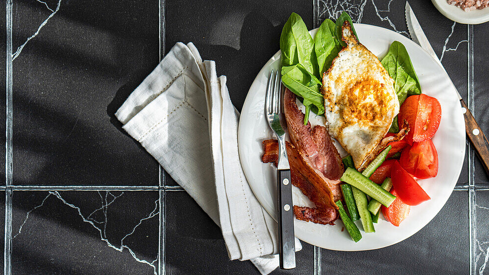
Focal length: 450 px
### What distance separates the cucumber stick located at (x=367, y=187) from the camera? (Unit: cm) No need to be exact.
It's 43 cm away.

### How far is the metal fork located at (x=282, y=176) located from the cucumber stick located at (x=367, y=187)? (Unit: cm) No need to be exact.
Just about 8 cm.

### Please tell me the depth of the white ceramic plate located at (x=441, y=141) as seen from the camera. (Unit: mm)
Looks like 436 mm.

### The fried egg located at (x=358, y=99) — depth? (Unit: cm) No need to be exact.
Looks like 42 cm.

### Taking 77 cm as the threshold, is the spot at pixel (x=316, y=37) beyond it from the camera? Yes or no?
No

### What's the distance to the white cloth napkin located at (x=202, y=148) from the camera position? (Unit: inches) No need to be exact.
That's 18 in.

